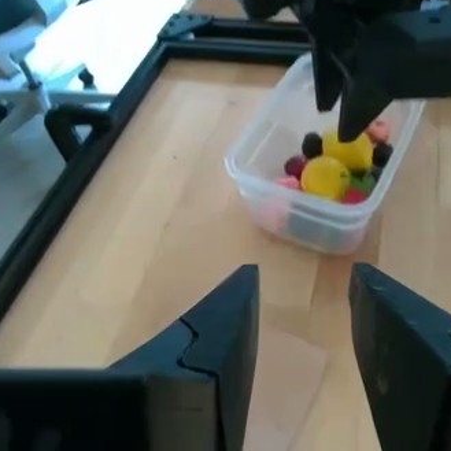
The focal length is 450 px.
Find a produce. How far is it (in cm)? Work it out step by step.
Pixel: (325, 174)
Endpoints: (303, 170), (349, 185)
Size in the image = √((349 − 303)² + (185 − 170)²) = 48 px
Real size ≈ 4.0 cm
Distance from the camera = focal length × real size / size in the image = 450 × 4.0 / 48 = 37.5 cm
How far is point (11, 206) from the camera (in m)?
1.653
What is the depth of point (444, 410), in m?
0.061
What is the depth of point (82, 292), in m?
0.369
